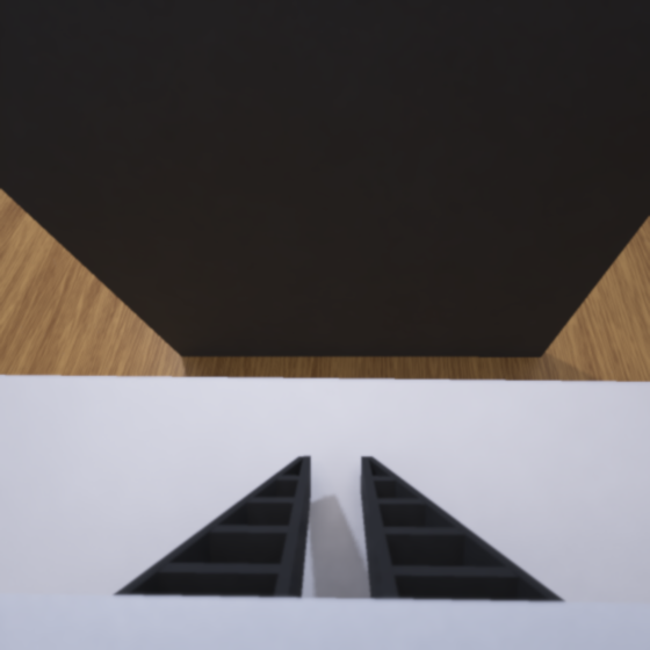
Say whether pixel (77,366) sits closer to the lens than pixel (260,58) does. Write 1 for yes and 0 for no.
0
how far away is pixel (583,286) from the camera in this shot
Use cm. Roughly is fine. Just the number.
62
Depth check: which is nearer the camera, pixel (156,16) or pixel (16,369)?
pixel (156,16)
